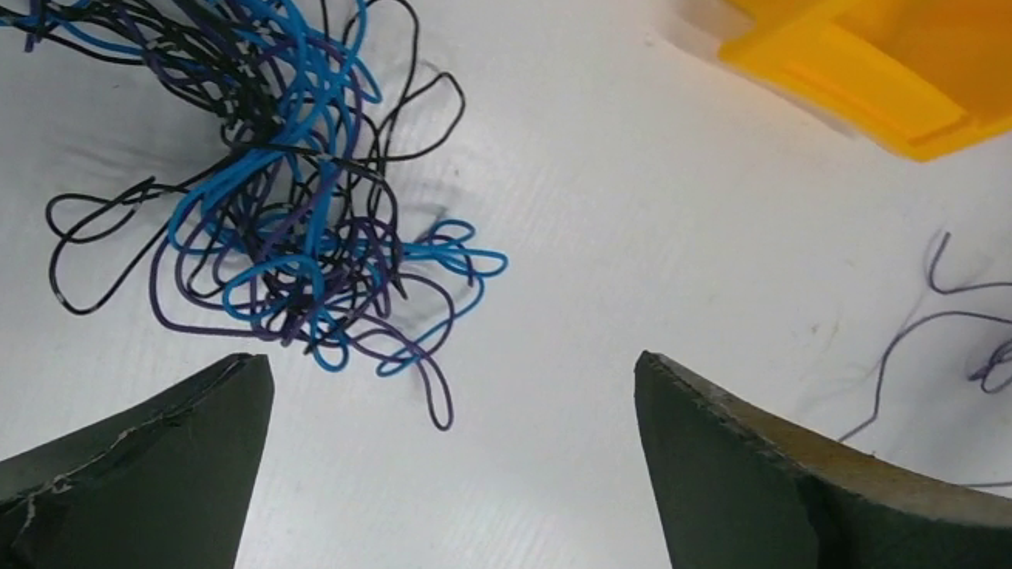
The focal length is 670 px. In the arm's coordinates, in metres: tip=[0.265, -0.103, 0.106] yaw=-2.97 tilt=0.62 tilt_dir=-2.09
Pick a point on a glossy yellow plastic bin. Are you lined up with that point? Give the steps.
Glossy yellow plastic bin: pixel (923, 10)
Spot straight below the gripper: (372, 278)
Gap right in the image: about 0.239 m
Gap up in the image: about 0.071 m
Image right, in the arm's axes = (cos(yaw), sin(yaw)) = (cos(-2.97), sin(-2.97)) = (-0.985, -0.171)
Image up, in the arm's axes = (-sin(yaw), cos(yaw)) = (0.171, -0.985)
Move = gap right * image right + gap up * image up = 0.239 * (-0.985, -0.171) + 0.071 * (0.171, -0.985) = (-0.223, -0.111) m
Target = tip + move = (0.265, -0.103) + (-0.223, -0.111) = (0.042, -0.214) m
Distance to move = sqrt((-0.223)^2 + (-0.111)^2) = 0.249 m
Lined up (within 0.02 m)? 0.249 >= 0.02, so no
